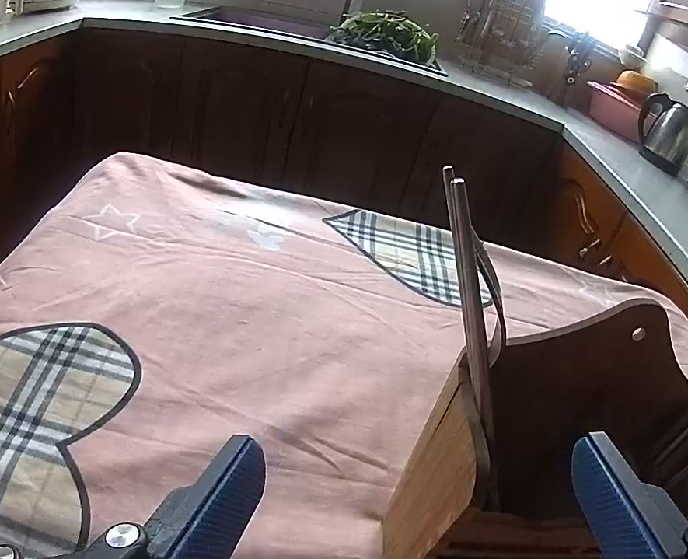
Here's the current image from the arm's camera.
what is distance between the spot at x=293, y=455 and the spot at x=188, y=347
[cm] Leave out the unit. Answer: 11.5
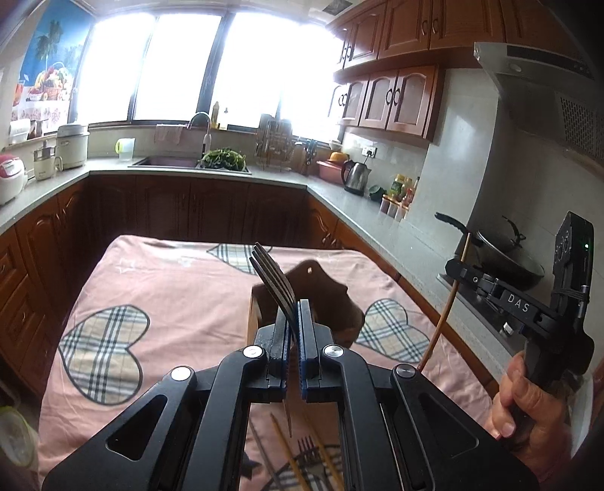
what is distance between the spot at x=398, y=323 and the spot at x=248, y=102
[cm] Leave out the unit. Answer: 201.2
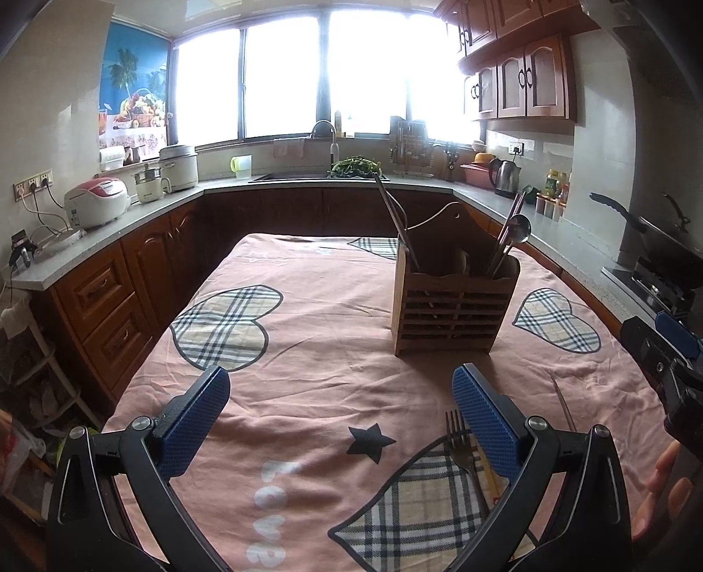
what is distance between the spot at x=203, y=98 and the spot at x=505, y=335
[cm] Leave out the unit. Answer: 262.4
